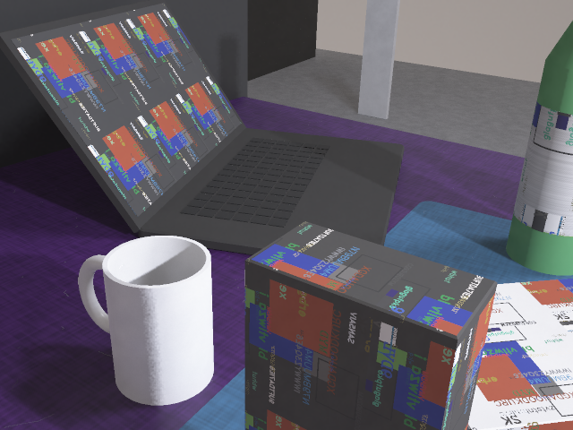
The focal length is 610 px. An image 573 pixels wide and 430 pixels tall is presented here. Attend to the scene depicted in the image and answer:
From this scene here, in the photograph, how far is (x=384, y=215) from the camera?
0.639m

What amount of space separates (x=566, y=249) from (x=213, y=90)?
0.519m

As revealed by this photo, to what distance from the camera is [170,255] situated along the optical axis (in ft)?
1.379

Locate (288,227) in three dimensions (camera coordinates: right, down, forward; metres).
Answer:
(0.002, 0.012, 0.608)

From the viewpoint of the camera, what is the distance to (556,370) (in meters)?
0.366

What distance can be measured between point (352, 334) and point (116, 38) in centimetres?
59.5

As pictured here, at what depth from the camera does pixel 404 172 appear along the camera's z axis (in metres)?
0.791

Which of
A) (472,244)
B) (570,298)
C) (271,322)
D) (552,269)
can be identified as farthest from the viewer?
(472,244)

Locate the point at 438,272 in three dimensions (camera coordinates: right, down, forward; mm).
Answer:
(56, 21, 224)

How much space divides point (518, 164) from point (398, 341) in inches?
27.54

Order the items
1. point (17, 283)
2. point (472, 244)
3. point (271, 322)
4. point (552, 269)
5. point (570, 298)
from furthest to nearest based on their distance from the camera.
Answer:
point (472, 244), point (552, 269), point (17, 283), point (570, 298), point (271, 322)

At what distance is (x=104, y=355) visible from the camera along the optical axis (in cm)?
43.8

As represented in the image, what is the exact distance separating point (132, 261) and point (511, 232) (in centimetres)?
36.7

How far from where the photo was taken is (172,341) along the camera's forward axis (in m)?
0.375

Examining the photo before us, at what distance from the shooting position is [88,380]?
41.4 cm

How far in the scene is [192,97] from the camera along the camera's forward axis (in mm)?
800

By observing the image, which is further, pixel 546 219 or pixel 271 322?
pixel 546 219

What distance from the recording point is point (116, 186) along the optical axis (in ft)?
1.941

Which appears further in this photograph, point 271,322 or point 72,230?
point 72,230

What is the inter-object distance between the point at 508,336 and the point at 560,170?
0.196 m

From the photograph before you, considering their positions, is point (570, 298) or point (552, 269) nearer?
point (570, 298)

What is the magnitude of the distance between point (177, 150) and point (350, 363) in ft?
1.759

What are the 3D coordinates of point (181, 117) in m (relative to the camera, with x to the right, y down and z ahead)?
(-0.131, -0.121, 0.754)
